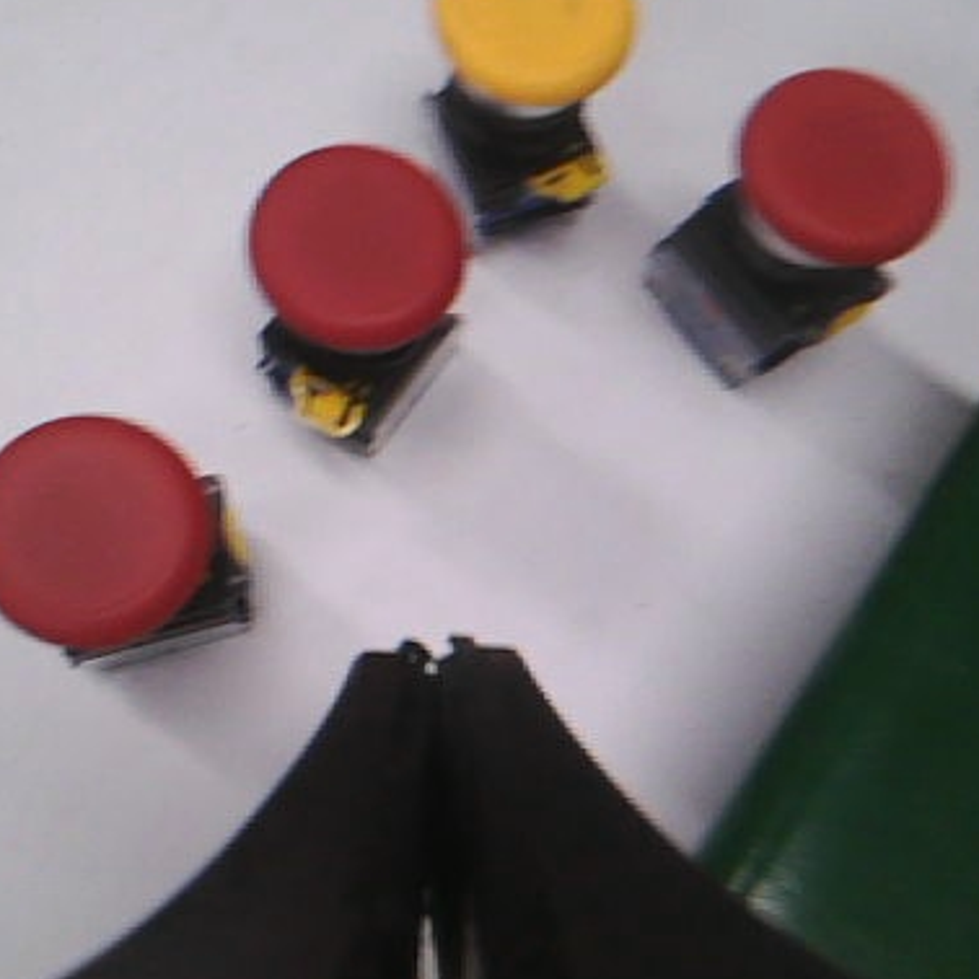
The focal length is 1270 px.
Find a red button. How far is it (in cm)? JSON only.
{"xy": [356, 234], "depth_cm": 22.2}
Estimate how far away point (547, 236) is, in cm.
30.4
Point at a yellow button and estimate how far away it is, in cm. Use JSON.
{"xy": [532, 1], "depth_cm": 23.5}
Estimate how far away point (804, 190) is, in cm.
22.8
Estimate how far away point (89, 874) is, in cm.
26.2
